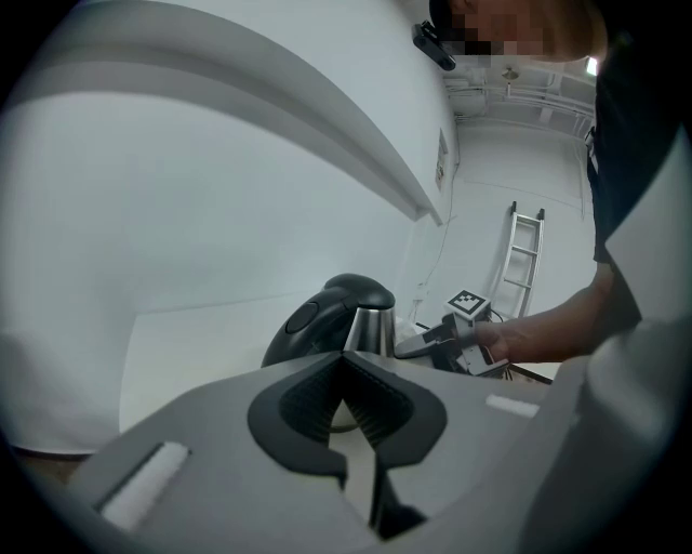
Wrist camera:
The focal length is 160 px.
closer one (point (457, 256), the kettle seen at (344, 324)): the kettle seen at (344, 324)
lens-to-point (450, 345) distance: 0.7 ft
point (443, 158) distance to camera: 4.2 ft
